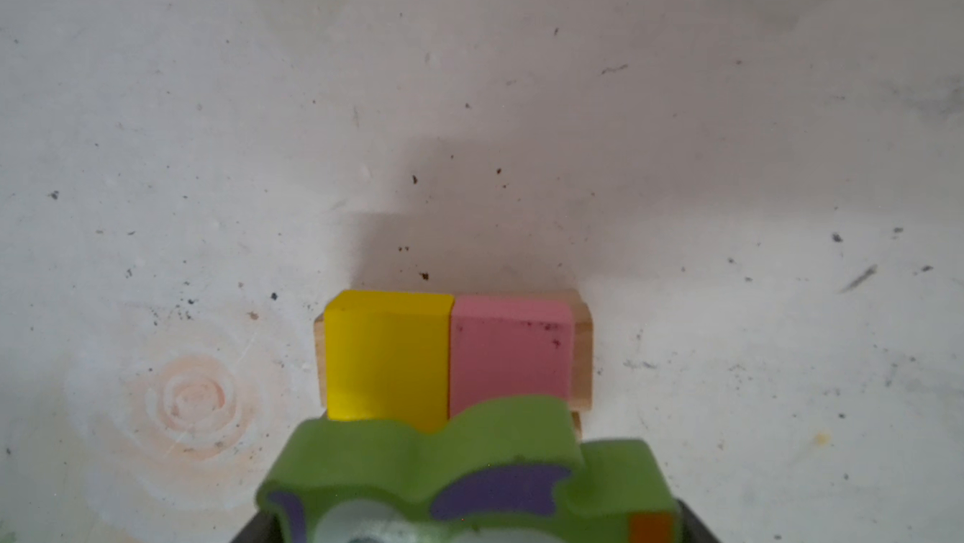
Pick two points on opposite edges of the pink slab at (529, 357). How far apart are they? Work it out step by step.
Actual size ≈ 2.9 cm
Edges: (450, 355), (572, 359)
Size in the image = √((572 - 450)² + (359 - 355)²) = 122 px
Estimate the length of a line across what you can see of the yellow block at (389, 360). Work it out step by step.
Actual size ≈ 3.0 cm
Edges: (325, 357), (448, 364)
Size in the image = √((448 - 325)² + (364 - 357)²) = 123 px
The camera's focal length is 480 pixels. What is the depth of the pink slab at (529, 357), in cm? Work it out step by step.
Depth = focal length × actual size / size in the image = 480 × 2.9 / 122 = 11.4 cm
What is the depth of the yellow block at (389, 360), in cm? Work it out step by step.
Depth = focal length × actual size / size in the image = 480 × 3.0 / 123 = 11.7 cm
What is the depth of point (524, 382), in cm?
11.6
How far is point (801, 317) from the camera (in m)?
0.149
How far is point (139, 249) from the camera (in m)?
0.162
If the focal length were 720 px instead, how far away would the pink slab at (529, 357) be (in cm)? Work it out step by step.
Depth = focal length × actual size / size in the image = 720 × 2.9 / 122 = 17.1 cm
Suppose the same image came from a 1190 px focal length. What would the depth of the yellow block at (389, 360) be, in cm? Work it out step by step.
Depth = focal length × actual size / size in the image = 1190 × 3.0 / 123 = 29.0 cm
